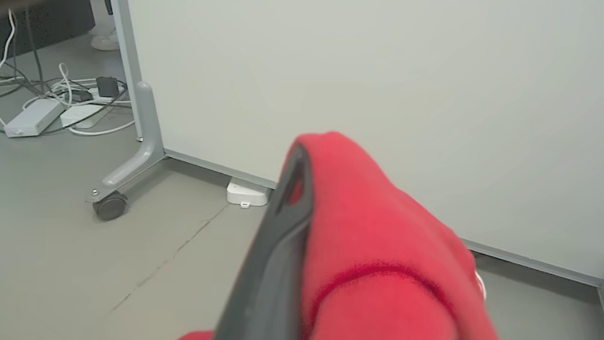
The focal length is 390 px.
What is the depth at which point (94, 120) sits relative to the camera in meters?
1.213

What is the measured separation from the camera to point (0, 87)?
1398 mm

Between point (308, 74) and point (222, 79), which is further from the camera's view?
point (222, 79)

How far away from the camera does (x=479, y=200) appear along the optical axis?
64.7 centimetres

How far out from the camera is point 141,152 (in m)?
0.915

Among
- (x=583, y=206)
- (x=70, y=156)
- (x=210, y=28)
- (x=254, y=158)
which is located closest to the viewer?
(x=583, y=206)

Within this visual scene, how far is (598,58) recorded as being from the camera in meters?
0.464

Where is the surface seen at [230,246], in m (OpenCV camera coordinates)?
(-0.140, 0.150, 0.795)

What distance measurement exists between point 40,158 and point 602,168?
1.231 meters

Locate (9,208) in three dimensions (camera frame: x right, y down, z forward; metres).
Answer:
(-0.646, 0.084, 0.885)

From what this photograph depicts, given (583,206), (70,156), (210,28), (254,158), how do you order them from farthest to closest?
(70,156) → (254,158) → (210,28) → (583,206)

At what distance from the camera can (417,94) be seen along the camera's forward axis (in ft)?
1.959

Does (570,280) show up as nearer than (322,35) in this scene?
No

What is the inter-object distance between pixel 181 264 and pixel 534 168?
634mm

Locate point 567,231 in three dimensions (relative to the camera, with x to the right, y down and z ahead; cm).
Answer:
(42.7, 10.0, 60.7)

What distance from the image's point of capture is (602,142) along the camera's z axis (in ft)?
1.689

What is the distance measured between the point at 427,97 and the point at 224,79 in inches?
15.17

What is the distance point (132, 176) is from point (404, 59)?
0.636m

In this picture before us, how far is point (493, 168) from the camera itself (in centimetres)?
60.6

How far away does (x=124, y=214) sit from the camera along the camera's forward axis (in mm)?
873

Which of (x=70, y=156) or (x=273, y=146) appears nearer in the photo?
(x=273, y=146)

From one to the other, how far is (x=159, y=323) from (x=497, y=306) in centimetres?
57.1

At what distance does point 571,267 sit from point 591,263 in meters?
0.032
